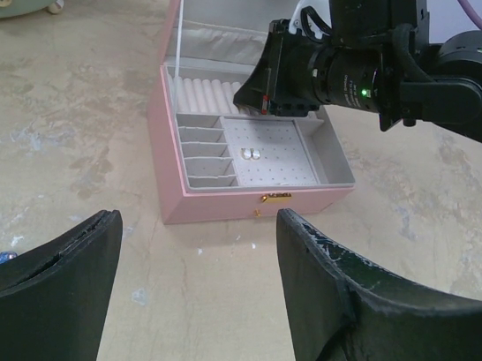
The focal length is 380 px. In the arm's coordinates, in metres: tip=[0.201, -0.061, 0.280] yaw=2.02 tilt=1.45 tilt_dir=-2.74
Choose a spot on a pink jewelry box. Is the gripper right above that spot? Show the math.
Pink jewelry box: pixel (246, 163)
Where the gripper would land: (104, 333)
Gap right in the picture: about 0.119 m
Gap up in the picture: about 0.173 m
Picture right, in the arm's axes = (cos(yaw), sin(yaw)) = (cos(2.02), sin(2.02)) = (-0.434, 0.901)
Picture up, in the arm's axes = (-sin(yaw), cos(yaw)) = (-0.901, -0.434)
Move = gap right * picture right + gap up * picture up = 0.119 * (-0.434, 0.901) + 0.173 * (-0.901, -0.434) = (-0.208, 0.032) m
Target = tip + move = (0.201, -0.061) + (-0.208, 0.032) = (-0.007, -0.029) m
Length of the move = sqrt((-0.208)^2 + 0.032^2) = 0.210 m
Lined up (within 0.02 m)? 0.210 >= 0.02, so no
